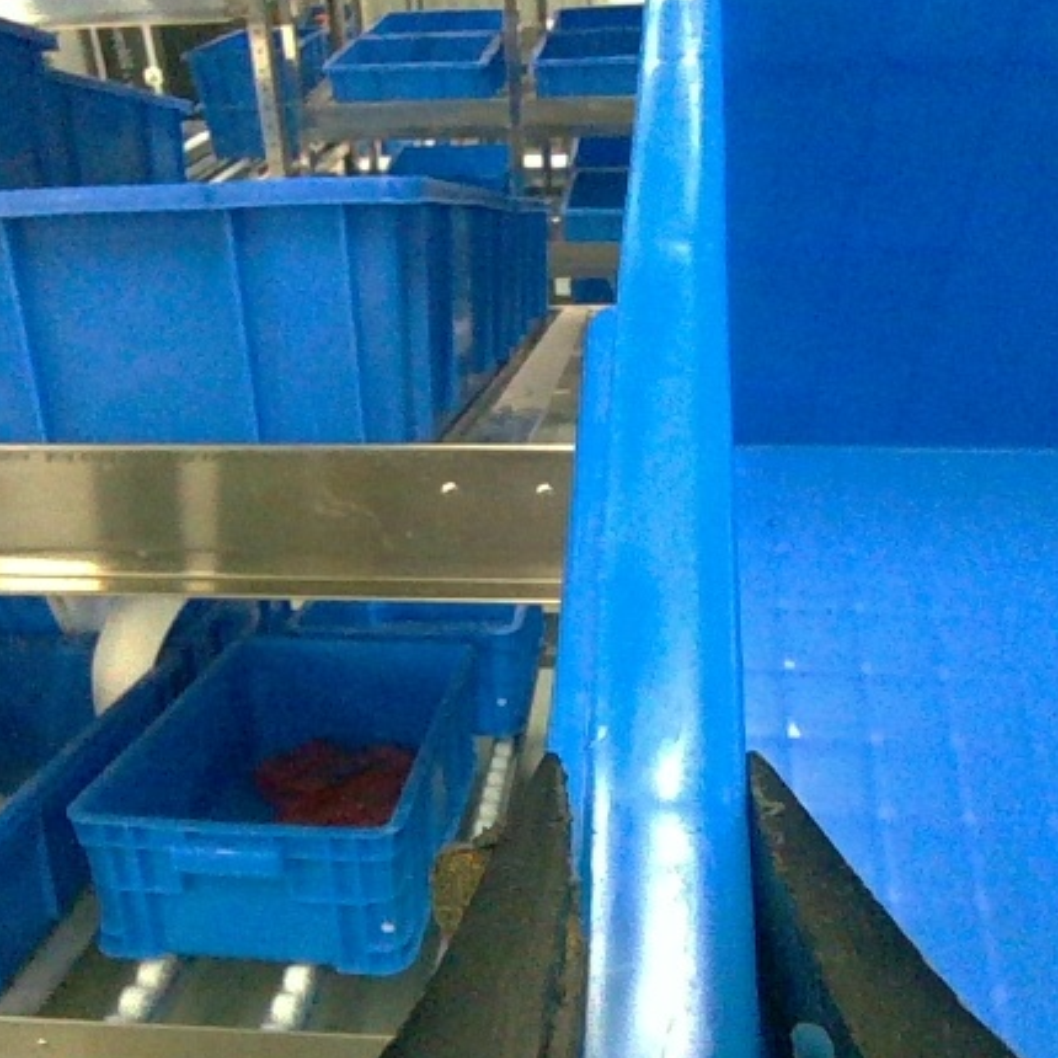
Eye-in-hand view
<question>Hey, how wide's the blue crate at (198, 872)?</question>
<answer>about 37.2 cm</answer>
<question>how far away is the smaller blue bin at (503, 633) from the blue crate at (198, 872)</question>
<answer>about 45.2 cm</answer>
